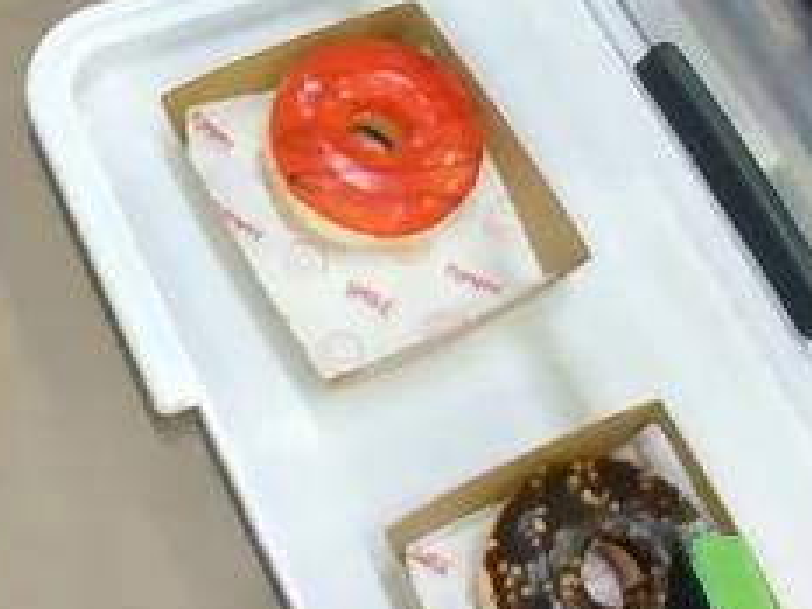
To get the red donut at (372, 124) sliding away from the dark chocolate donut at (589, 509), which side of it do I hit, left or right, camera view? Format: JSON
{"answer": "right"}
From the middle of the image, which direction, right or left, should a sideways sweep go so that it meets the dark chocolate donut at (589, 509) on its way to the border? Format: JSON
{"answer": "right"}
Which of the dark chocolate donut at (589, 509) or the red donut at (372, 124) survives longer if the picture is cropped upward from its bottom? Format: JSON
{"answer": "the red donut"}
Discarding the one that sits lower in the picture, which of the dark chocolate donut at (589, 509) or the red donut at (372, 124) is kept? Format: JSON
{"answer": "the red donut"}
